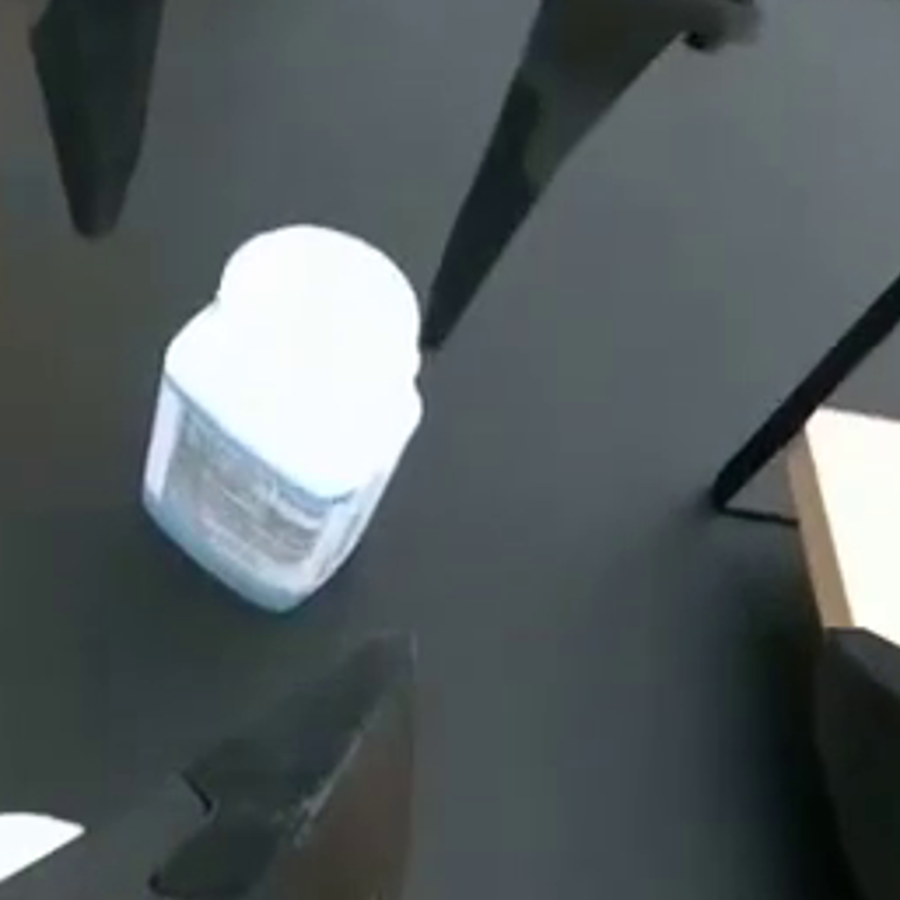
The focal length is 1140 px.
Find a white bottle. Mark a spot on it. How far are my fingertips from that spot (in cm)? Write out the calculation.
Where the fingertips would meet: pixel (616, 672), depth ≈ 10.9 cm
White bottle: pixel (285, 414), depth ≈ 22.3 cm
Ahead = object depth - fingertip depth = 22.3 - 10.9 = 11.4 cm
Right of the fingertips ≈ -5.4 cm
Down from the fingertips ≈ -3.1 cm
Total distance = √(ahead² + right² + down²) = √(11.4² + (-5.4)² + (-3.1)²) = 13.0 cm
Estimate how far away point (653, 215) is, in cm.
40.2
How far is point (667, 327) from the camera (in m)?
0.373
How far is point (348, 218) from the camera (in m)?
0.350
